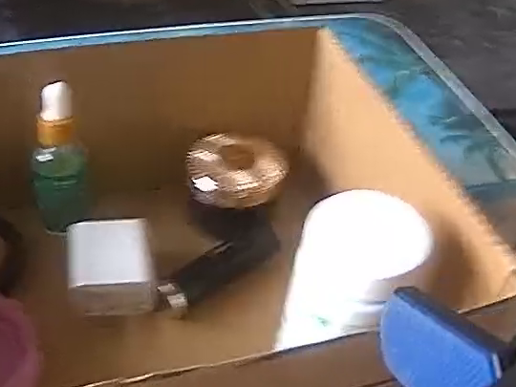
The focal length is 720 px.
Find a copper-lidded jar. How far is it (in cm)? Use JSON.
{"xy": [237, 167], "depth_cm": 43.5}
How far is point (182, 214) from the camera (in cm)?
46.3
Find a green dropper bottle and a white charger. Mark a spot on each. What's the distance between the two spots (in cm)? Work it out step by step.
Green dropper bottle: pixel (60, 167), depth ≈ 41.6 cm
White charger: pixel (107, 268), depth ≈ 38.9 cm
Difference in the image plane ≈ 6.2 cm
Depth difference = 41.6 - 38.9 = 2.7 cm
Straight-line distance = sqrt(difference in the image plane^2 + depth difference^2) = sqrt(6.2^2 + 2.7^2) = 6.8 cm
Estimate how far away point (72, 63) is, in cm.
41.0
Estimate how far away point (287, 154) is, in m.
0.489
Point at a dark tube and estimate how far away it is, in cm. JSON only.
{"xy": [221, 268], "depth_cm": 40.4}
